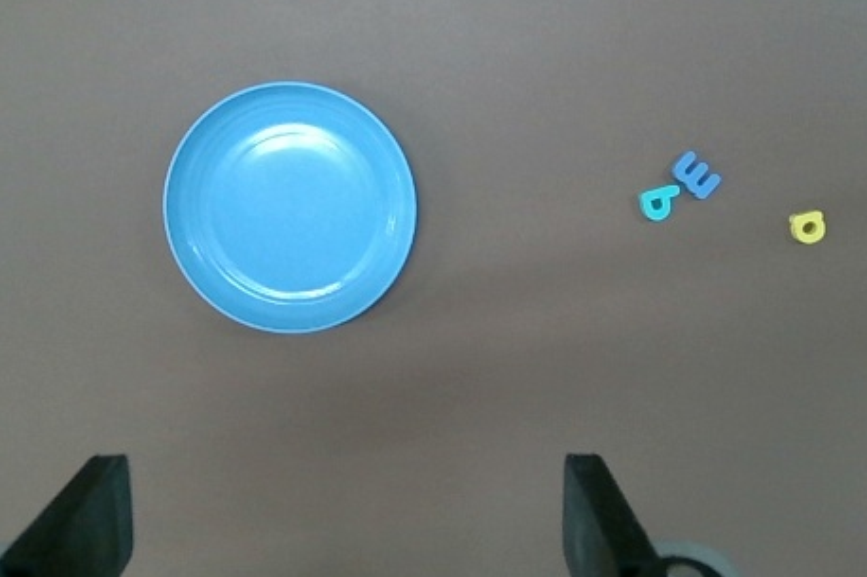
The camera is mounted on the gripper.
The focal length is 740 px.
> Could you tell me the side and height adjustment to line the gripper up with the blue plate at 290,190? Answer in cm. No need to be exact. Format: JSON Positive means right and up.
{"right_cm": -7, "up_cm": 3}
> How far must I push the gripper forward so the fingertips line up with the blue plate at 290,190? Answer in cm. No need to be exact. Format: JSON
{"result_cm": 43}
